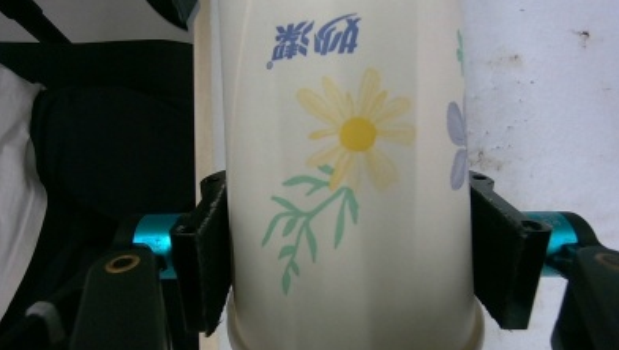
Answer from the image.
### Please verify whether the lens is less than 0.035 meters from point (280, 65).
no

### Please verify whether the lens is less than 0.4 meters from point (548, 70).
yes

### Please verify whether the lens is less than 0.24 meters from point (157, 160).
no

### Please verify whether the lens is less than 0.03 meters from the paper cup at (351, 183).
no

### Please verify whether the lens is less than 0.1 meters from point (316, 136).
yes

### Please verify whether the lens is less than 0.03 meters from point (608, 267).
no

